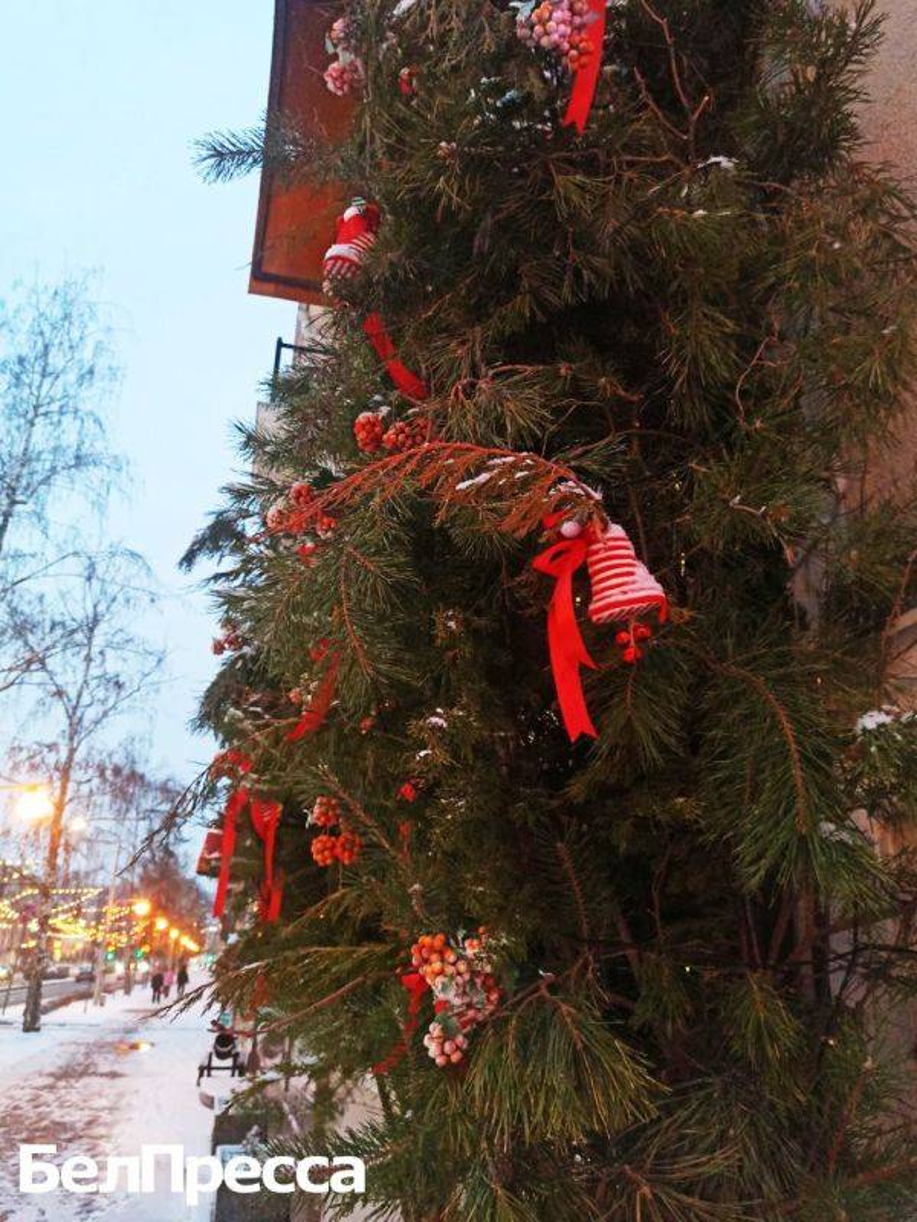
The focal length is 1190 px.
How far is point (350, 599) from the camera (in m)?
1.06
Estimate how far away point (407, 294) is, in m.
1.36
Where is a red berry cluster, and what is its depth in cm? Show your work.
Location: (456, 992)
Opposite edges: (454, 1063), (456, 944)
Size in the image = sqrt((456 - 454)^2 + (1063 - 944)^2) = 119 px
True size ≈ 10.9 cm
Distance = focal length * true size / size in the image = 1190 * 10.9 / 119 = 109.0 cm
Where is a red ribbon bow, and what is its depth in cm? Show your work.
Location: (567, 631)
Opposite edges: (550, 520), (575, 741)
Size in the image = sqrt((575 - 550)^2 + (741 - 520)^2) = 222 px
True size ≈ 19.3 cm
Distance = focal length * true size / size in the image = 1190 * 19.3 / 222 = 103.5 cm
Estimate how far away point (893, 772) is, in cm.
101.4
